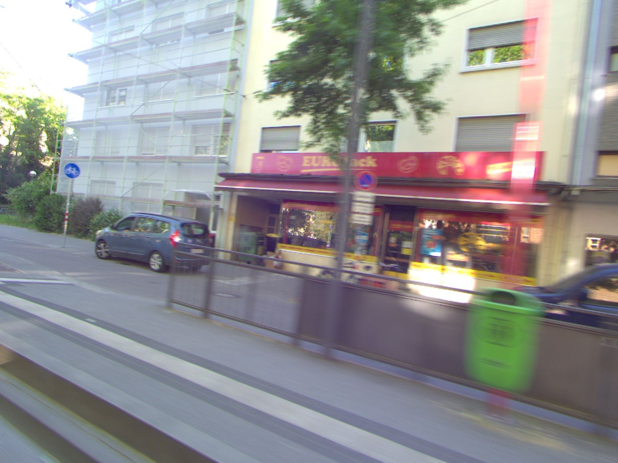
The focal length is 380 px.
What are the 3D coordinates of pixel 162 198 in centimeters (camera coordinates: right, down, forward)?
(-682, -148, 1744)

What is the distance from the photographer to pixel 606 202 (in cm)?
1078

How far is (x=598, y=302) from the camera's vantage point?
6757mm

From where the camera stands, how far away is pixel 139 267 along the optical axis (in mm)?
11588

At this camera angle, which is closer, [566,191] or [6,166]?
[566,191]

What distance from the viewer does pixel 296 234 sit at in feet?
54.6

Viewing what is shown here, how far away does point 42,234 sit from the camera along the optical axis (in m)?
19.7

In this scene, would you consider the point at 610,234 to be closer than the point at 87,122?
Yes

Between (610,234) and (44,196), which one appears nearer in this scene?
(610,234)

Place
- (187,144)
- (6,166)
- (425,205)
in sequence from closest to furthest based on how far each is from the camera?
1. (425,205)
2. (187,144)
3. (6,166)

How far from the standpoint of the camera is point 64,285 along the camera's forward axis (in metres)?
6.44

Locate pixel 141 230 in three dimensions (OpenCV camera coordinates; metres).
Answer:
(-5.40, -0.03, 11.96)

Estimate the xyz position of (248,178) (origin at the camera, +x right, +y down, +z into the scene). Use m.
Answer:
(-2.44, -2.07, 15.35)

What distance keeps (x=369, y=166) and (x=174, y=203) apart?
917 centimetres

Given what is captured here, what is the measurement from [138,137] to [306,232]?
34.7 ft

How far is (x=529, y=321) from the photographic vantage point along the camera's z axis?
2.84 meters

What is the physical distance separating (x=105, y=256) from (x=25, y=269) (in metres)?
5.07

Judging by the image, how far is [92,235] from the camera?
742 inches

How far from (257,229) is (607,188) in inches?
511

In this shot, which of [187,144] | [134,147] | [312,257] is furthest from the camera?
[134,147]

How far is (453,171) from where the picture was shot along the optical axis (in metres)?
11.9

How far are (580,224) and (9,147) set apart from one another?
51.3 m

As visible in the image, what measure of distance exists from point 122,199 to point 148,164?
2.20 metres
